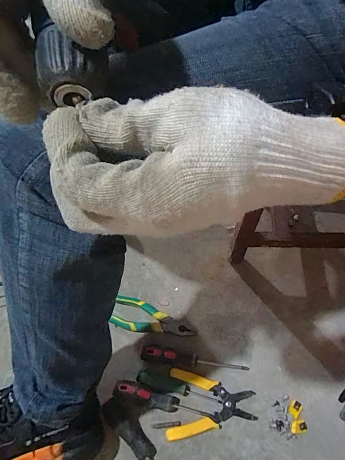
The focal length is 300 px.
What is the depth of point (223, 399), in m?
0.526
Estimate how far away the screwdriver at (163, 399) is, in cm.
52.3
